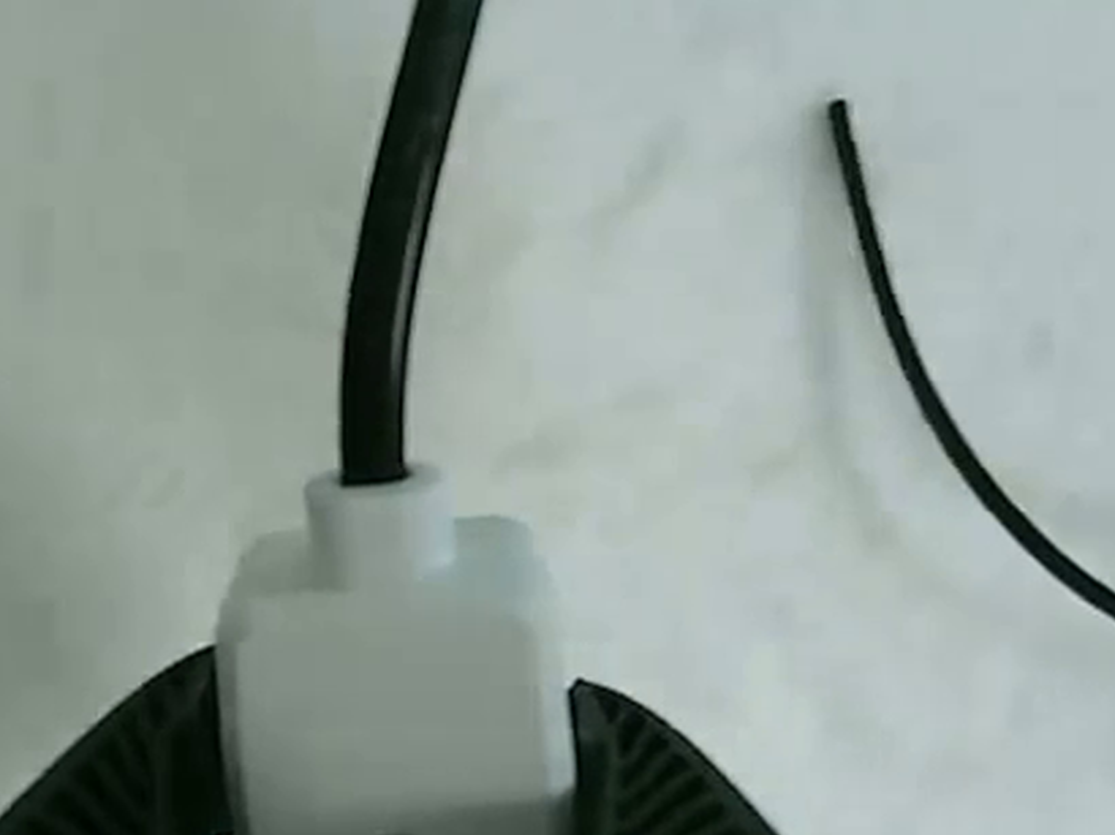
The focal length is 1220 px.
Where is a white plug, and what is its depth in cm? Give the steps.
Pixel: (387, 648)
Edges: (233, 780), (571, 752)
Size in the image = sqrt((571 - 233)^2 + (780 - 752)^2) = 339 px
Real size: about 3.2 cm
Distance from the camera = focal length * real size / size in the image = 1220 * 3.2 / 339 = 11.5 cm
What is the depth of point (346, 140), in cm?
18.8
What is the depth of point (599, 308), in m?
0.190
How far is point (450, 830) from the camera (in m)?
0.115
